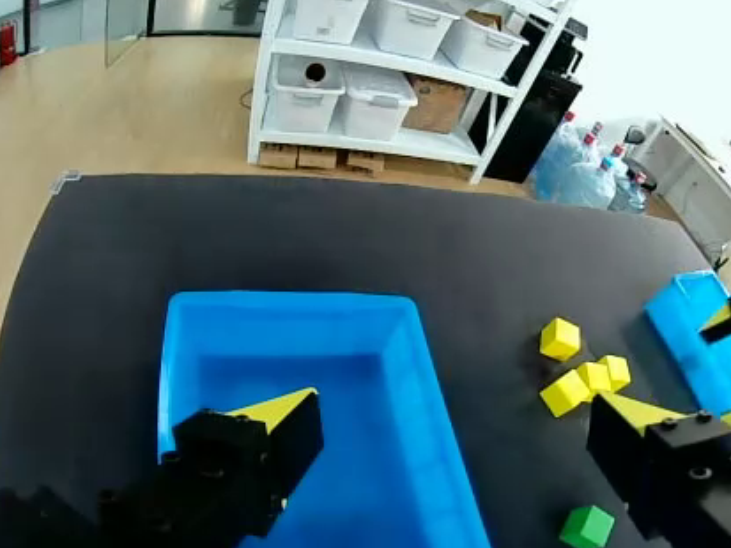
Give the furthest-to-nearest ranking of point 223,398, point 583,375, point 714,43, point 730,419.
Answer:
1. point 714,43
2. point 583,375
3. point 223,398
4. point 730,419

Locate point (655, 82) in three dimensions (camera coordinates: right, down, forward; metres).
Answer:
(1.967, -1.393, 1.775)

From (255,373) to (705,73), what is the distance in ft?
10.96

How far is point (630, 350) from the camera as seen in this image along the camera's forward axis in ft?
1.21

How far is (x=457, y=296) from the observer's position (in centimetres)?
36.7

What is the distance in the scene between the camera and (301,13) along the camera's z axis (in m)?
1.08

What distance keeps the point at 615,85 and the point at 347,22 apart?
188.6 centimetres

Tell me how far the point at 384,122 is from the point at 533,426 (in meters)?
1.43

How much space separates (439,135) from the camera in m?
1.72

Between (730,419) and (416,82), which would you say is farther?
(416,82)

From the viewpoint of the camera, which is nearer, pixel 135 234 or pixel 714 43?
pixel 135 234

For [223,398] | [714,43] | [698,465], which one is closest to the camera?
[698,465]

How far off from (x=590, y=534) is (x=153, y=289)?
410mm

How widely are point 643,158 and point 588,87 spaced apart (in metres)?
1.07

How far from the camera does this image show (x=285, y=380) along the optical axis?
274 millimetres

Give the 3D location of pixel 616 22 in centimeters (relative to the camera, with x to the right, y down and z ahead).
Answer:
(141.8, -156.3, 148.5)

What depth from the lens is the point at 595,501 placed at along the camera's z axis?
0.798 ft

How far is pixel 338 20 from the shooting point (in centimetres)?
111.8

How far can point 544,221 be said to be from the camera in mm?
495

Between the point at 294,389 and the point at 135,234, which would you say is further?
the point at 135,234

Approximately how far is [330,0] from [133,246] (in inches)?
46.27

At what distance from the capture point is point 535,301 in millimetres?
387

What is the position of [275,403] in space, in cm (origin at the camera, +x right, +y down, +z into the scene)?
(-2.7, 3.7, 10.1)
